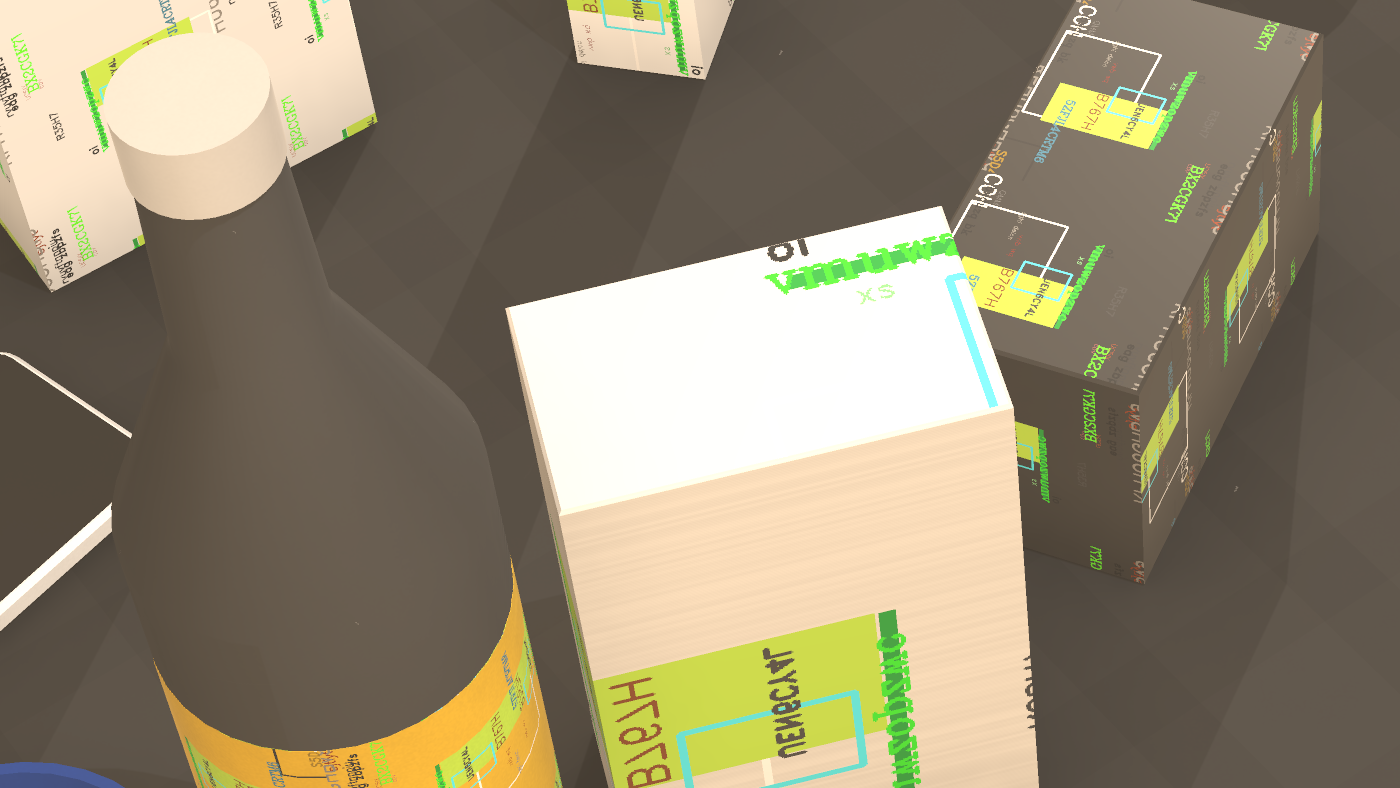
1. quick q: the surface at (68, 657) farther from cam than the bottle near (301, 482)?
yes
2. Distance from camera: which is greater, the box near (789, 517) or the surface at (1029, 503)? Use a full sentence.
From the camera's viewpoint, the farther of the box near (789, 517) and the surface at (1029, 503) is the surface at (1029, 503).
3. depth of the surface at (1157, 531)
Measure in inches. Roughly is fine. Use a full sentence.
The z-distance from the camera to the surface at (1157, 531) is 40 inches.
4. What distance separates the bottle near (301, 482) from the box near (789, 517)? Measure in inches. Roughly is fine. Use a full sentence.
The actual distance between the bottle near (301, 482) and the box near (789, 517) is close to 5 inches.
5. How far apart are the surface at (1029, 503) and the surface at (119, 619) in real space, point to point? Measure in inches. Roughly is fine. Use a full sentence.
Going straight from the surface at (1029, 503) to the surface at (119, 619) covers 9 inches.
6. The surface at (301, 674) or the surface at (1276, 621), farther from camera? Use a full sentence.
From the camera's viewpoint, the farther of the surface at (301, 674) and the surface at (1276, 621) is the surface at (1276, 621).
